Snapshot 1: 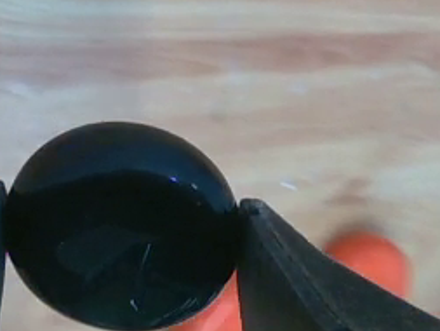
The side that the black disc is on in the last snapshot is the left.
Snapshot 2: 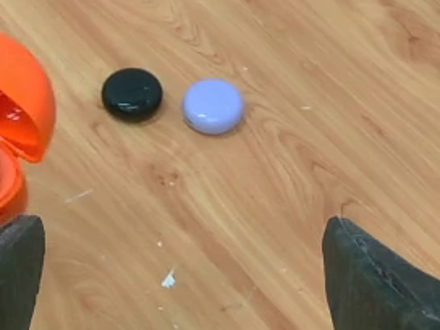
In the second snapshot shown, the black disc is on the left.
